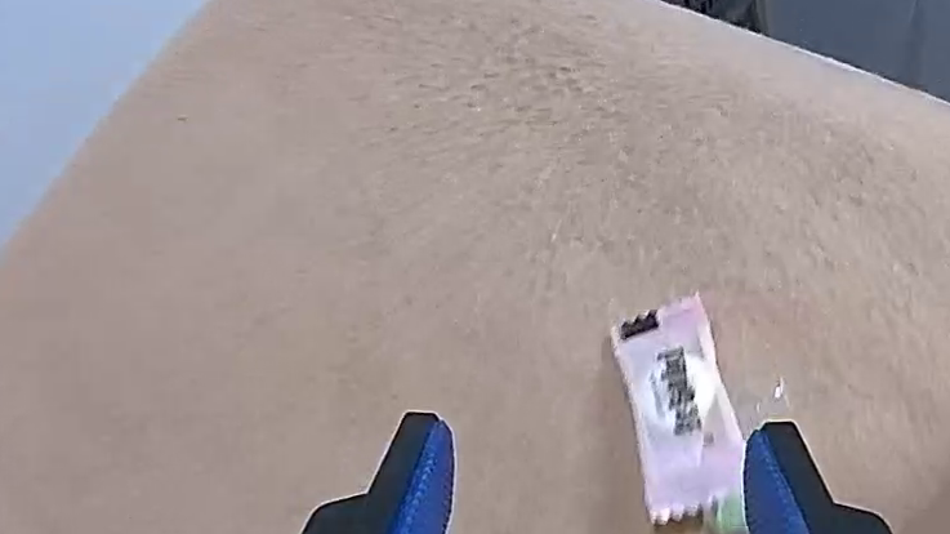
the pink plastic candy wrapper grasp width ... 2.0cm
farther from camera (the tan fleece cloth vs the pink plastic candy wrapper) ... The tan fleece cloth
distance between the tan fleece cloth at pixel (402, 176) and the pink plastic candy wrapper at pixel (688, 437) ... 11.4cm
